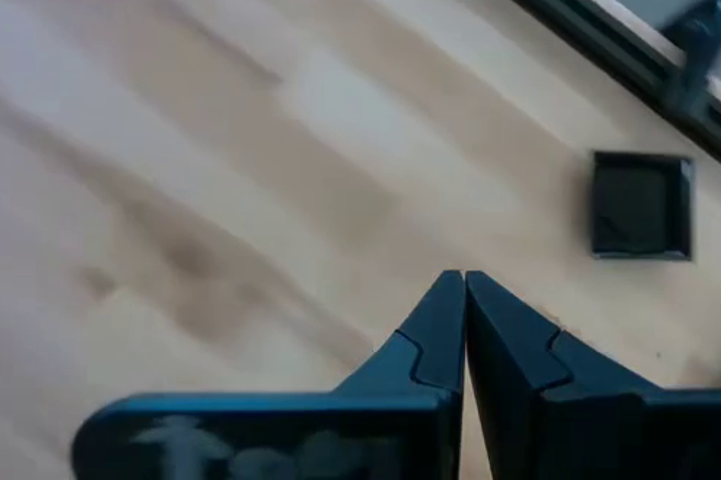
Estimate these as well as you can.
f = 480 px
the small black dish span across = 5.6 cm
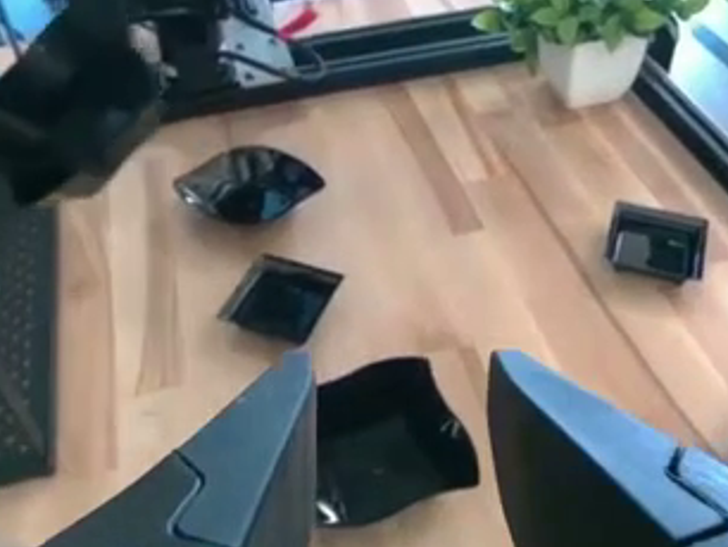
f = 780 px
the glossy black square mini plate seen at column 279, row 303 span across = 5.8 cm
